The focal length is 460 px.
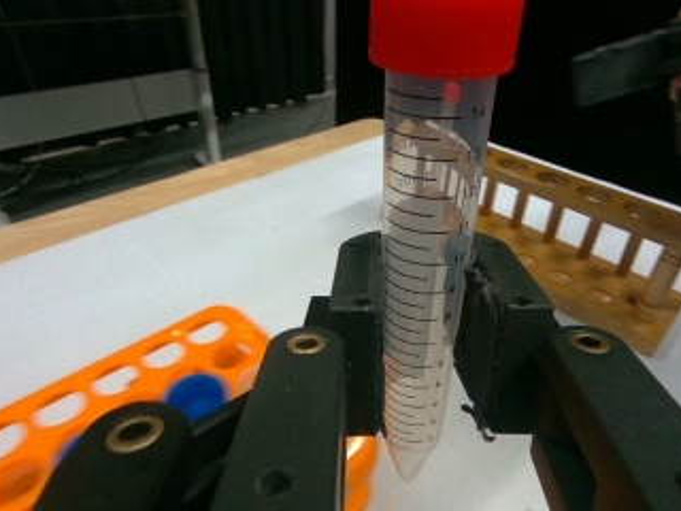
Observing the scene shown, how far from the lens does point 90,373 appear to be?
8.50 inches

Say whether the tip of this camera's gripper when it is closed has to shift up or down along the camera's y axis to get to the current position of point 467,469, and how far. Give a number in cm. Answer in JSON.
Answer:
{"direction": "down", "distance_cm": 10.0}

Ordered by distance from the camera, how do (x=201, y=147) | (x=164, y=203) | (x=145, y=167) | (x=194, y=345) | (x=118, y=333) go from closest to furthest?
(x=194, y=345)
(x=118, y=333)
(x=164, y=203)
(x=145, y=167)
(x=201, y=147)

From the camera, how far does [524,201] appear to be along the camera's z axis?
0.368 metres

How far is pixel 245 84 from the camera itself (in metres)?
2.315

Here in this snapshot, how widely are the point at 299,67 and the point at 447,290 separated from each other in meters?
2.605

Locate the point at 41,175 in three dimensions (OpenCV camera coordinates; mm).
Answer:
(-1126, -302, 1832)

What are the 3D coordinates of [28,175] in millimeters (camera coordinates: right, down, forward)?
(-1144, -294, 1789)

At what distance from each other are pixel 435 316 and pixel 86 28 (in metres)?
2.045

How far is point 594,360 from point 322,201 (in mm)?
404

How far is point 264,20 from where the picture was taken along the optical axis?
2225 mm

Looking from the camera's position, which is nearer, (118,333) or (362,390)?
(362,390)

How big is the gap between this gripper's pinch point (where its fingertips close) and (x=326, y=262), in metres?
0.258

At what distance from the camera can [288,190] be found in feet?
1.532

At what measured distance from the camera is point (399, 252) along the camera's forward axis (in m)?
0.074

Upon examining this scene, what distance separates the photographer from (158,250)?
38.2 cm

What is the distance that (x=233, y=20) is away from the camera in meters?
2.125

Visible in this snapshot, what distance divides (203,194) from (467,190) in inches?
18.30

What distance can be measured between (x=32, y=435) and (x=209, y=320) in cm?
8.5

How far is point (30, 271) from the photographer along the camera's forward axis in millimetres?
357

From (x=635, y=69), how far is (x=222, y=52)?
222.6cm

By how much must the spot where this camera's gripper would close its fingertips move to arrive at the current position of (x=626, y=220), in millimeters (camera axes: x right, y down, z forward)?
(155, -29, 154)

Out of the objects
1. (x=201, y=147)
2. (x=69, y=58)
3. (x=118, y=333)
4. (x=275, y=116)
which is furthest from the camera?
(x=275, y=116)

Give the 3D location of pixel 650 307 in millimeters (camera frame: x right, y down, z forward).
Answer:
(201, 34, 284)

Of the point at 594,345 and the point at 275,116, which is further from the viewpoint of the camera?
the point at 275,116

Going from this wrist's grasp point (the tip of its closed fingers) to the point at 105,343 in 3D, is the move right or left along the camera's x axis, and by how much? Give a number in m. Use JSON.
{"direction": "left", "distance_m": 0.164}
